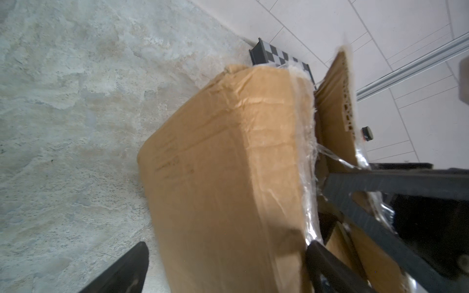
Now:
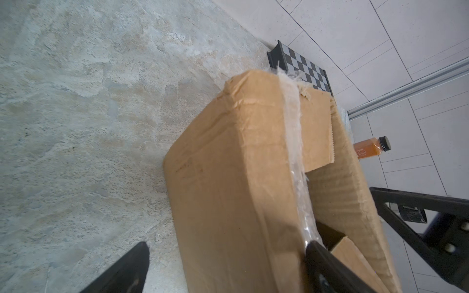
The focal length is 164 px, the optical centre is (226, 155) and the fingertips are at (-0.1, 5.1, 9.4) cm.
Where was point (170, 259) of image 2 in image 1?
[156, 260]
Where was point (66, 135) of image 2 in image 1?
[43, 148]
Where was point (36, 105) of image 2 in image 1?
[11, 121]
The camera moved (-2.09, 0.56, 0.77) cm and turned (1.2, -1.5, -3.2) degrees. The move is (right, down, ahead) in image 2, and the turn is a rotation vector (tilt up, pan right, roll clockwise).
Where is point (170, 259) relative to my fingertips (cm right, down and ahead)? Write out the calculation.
In image 1: (156, 260)
Lens distortion: small
Without the rotation = (156, 260) rotated by (-1.2, 1.5, 3.2) degrees = (154, 260)
Parallax in x = 154 − 170 = -16 px
Pixels from centre = 154 − 226 = -72 px
Depth = (focal length × move right − pixels from centre × move ahead) ÷ parallax = (164 × (-2.09) − (-72) × 0.77) ÷ (-16) = (-342.76 − (-55.44)) ÷ (-16) = -287.32 ÷ (-16) = 18.0 cm
Right of the camera ≈ -6.1 cm
Down from the camera ≈ 10.6 cm
From the fingertips = (right, down, depth) − fingertips = (-6.1, 10.6, 18.0) − (-0.1, 5.1, 9.4) = (-6.0, 5.5, 8.6) cm
If I closed now, would that point be between the fingertips? no
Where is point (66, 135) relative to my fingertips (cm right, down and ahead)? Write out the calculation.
In image 1: (43, 148)
Lens distortion: small
Without the rotation = (43, 148) rotated by (-1.2, 1.5, 3.2) degrees = (53, 142)
Parallax in x = 53 − 66 = -13 px
Pixels from centre = 53 − 226 = -173 px
Depth = (focal length × move right − pixels from centre × move ahead) ÷ parallax = (164 × (-2.09) − (-173) × 0.77) ÷ (-13) = (-342.76 − (-133.21)) ÷ (-13) = -209.55 ÷ (-13) = 16.1 cm
Right of the camera = (x − centre x) × depth ÷ focal length = (66 − 226) × 16.1 ÷ 164 = -15.7 cm
Down from the camera = (y − centre y) × depth ÷ focal length = (135 − 155) × 16.1 ÷ 164 = -2.0 cm
From the fingertips = (right, down, depth) − fingertips = (-15.7, -2.0, 16.1) − (-0.1, 5.1, 9.4) = (-15.6, -7.1, 6.7) cm
If I closed now, would that point be between the fingertips? no
